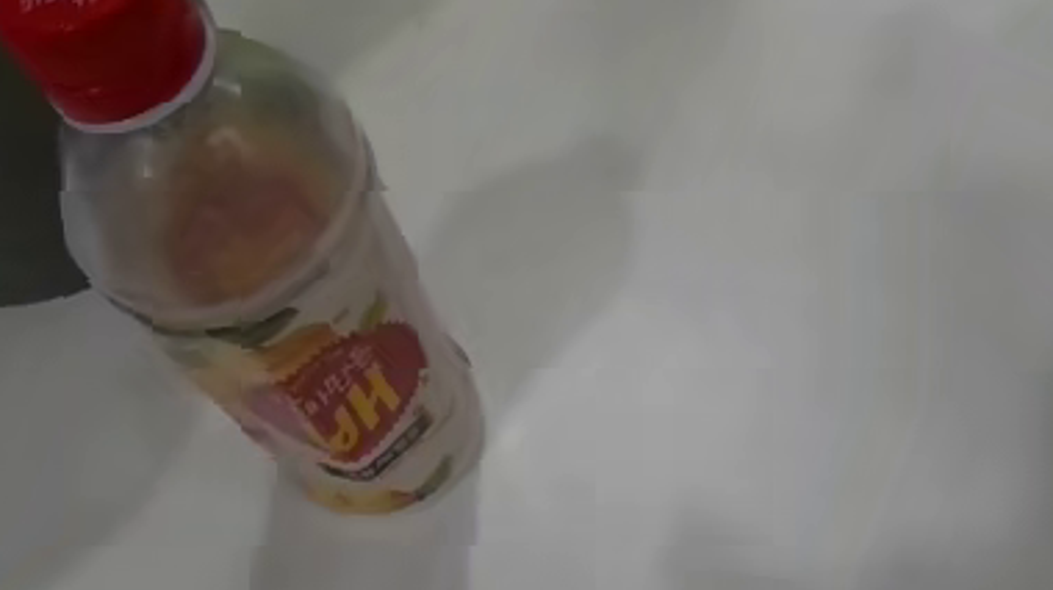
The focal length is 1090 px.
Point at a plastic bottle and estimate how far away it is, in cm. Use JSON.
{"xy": [248, 222], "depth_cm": 21.8}
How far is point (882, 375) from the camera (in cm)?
36.1
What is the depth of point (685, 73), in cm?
41.9
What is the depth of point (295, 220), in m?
0.224
